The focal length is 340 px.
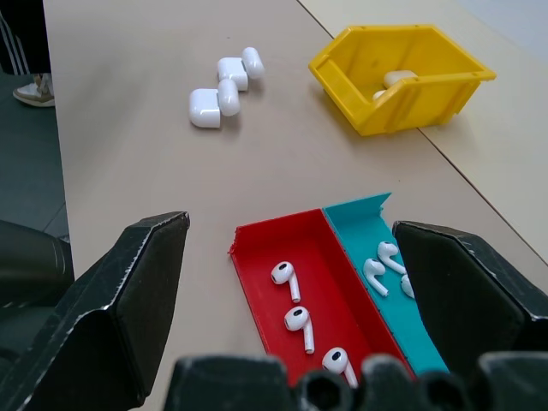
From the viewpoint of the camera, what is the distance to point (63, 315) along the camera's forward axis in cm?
5.5

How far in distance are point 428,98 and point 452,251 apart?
1.140ft

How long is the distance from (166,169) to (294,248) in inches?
5.31

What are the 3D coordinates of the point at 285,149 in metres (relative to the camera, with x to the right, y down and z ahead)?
(0.017, -0.057, 0.345)

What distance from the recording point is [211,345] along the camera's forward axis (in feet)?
0.697

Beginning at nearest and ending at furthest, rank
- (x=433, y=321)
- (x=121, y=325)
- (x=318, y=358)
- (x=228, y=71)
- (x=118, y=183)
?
(x=121, y=325)
(x=433, y=321)
(x=318, y=358)
(x=118, y=183)
(x=228, y=71)

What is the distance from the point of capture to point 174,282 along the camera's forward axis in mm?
87

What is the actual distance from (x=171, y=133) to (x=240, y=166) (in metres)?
0.078

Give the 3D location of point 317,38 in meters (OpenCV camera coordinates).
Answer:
(0.074, -0.255, 0.515)

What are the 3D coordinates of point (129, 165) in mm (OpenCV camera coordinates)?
(-123, -35, 297)

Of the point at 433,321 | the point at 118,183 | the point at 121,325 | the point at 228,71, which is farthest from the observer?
the point at 228,71

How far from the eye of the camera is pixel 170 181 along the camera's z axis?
29.3 cm

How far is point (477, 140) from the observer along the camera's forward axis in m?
0.408

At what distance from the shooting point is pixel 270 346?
0.219 m

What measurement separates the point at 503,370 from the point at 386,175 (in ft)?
1.017

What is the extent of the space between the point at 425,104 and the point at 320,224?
21.4cm

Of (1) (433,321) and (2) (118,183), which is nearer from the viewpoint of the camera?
(1) (433,321)

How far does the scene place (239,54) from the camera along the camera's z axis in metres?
0.447

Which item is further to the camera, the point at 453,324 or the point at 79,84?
the point at 79,84

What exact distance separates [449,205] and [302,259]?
6.72 inches

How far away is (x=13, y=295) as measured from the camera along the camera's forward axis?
38.6 centimetres

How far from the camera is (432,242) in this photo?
82 millimetres

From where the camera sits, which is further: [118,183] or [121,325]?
[118,183]
